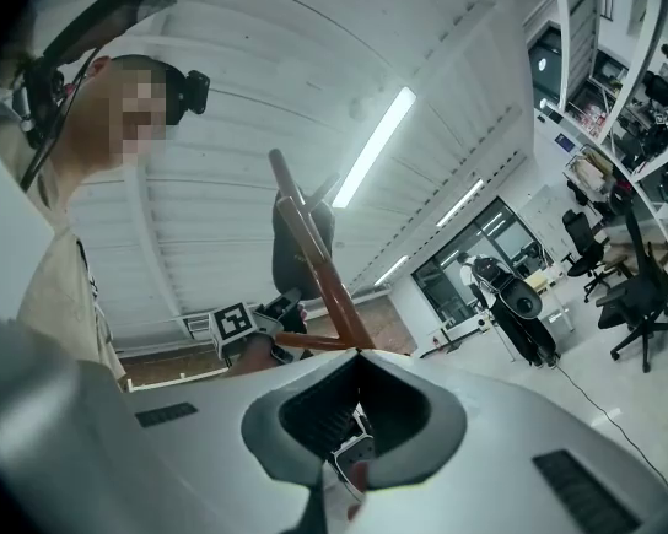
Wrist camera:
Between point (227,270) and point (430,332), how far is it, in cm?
~518cm
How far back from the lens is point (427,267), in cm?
The depth is 518cm.
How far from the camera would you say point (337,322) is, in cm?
It's 21cm away.
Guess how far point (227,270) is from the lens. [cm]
Around 243cm.
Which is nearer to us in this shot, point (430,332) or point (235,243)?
Closer: point (235,243)
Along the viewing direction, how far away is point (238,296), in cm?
Roughly 310cm.
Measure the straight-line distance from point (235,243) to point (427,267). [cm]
The distance is about 508cm.
